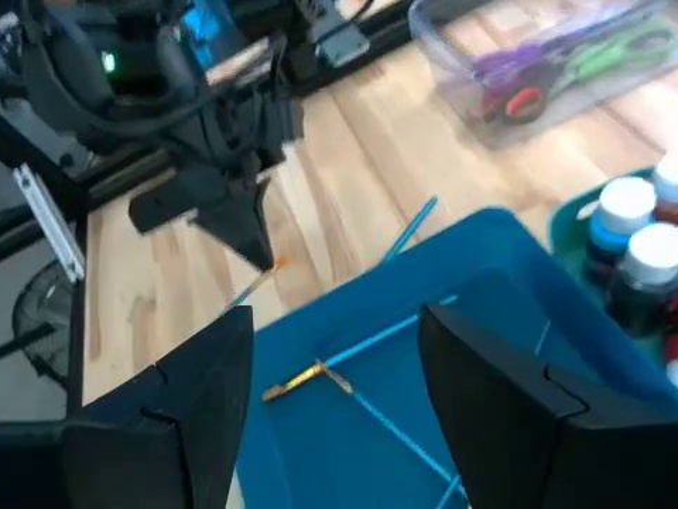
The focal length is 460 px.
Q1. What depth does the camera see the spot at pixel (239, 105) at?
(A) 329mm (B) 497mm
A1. (A) 329mm

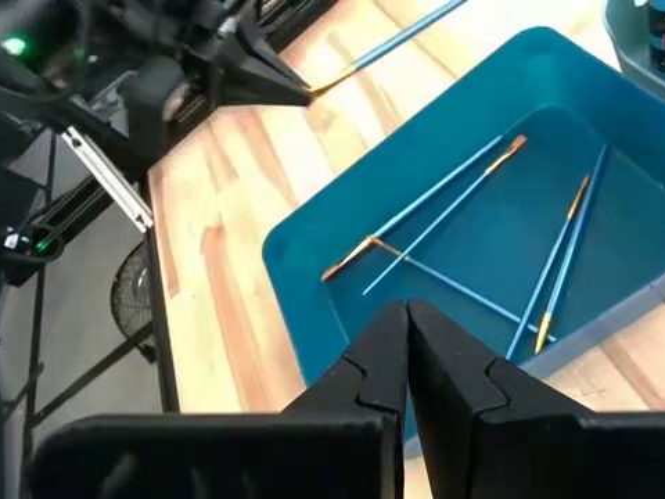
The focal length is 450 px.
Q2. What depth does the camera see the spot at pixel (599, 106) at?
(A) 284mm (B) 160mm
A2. (A) 284mm

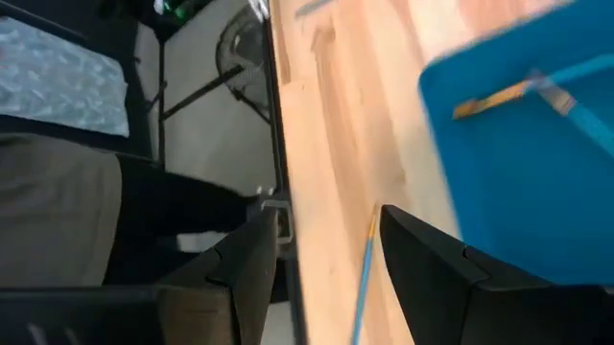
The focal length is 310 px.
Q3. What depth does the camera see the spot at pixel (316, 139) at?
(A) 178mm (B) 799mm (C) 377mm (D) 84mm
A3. (C) 377mm

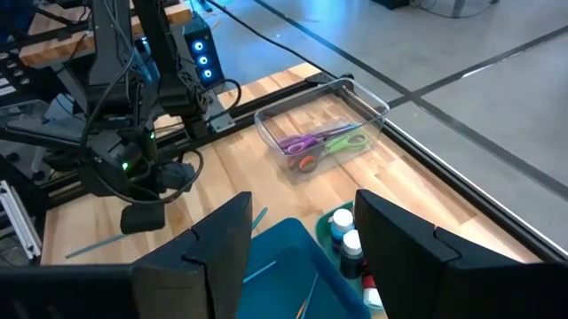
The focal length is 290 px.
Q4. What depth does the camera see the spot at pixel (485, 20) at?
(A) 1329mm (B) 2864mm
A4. (B) 2864mm

